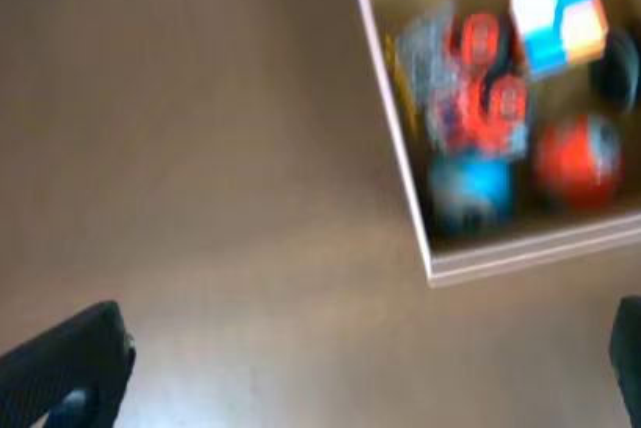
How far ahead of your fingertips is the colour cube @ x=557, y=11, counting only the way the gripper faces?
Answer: About 26.2 centimeters
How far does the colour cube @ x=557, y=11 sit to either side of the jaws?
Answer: Right 11.7 centimeters
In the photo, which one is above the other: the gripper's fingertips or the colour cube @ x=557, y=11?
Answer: The colour cube @ x=557, y=11
